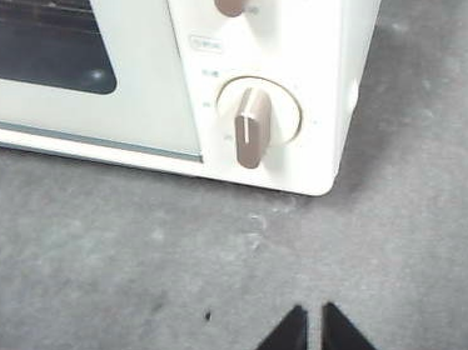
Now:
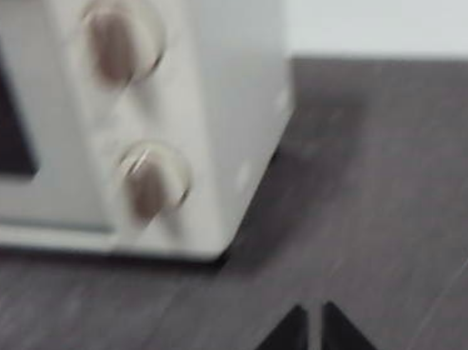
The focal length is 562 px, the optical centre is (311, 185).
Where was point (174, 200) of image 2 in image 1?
[280, 142]
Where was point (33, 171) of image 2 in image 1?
[110, 88]
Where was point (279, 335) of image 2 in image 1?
on the gripper
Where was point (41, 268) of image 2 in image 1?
[114, 180]
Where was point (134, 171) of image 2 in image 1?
[243, 123]
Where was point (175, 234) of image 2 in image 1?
[275, 169]
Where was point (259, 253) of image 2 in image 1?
[355, 174]
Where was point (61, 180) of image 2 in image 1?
[141, 104]
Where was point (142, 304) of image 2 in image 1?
[232, 236]
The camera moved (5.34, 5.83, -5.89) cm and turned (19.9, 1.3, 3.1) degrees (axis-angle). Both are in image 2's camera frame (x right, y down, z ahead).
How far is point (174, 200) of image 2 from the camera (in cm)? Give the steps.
Same point in image 1: (280, 142)
Lens distortion: small
Without the rotation = (280, 142) rotated by (-19.9, -1.3, -3.1) degrees = (269, 343)
Parallax in y = 343 − 200 = 143 px
Pixels from centre = 343 − 185 = 158 px
Depth = (focal length × move down − pixels from centre × move ahead) / parallax = (562 × 5.83 − 158 × (-5.89)) / 143 = (3276.46 − (-930.62)) / 143 = 4207.08 / 143 = 29.4 cm
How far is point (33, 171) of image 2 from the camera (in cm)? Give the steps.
Same point in image 1: (110, 88)
Lens distortion: small
Without the rotation = (110, 88) rotated by (-19.9, -1.3, -3.1) degrees = (95, 297)
Parallax in y = 297 − 171 = 126 px
Pixels from centre = 297 − 185 = 112 px
Depth = (focal length × move down − pixels from centre × move ahead) / parallax = (562 × 5.83 − 112 × (-5.89)) / 126 = (3276.46 − (-659.68)) / 126 = 3936.14 / 126 = 31.2 cm
